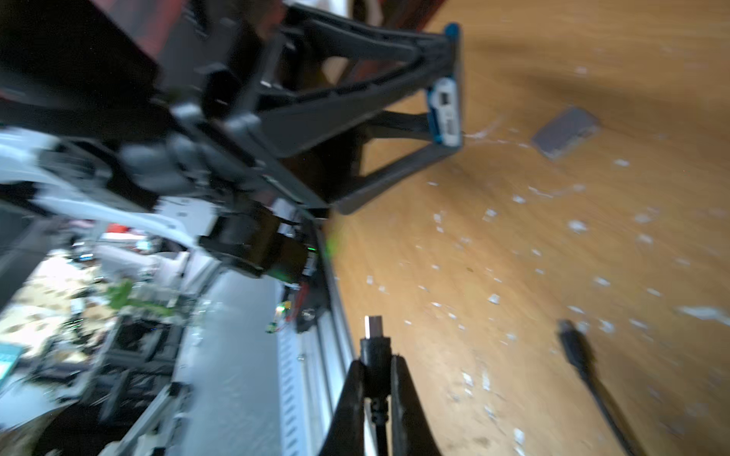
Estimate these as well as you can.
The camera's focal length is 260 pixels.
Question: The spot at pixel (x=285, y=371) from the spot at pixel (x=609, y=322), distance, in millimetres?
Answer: 363 millimeters.

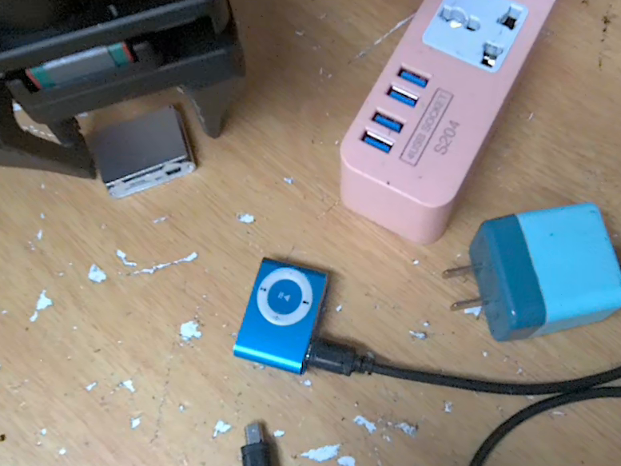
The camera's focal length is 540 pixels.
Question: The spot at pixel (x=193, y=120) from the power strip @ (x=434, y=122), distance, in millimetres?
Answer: 114 millimeters.

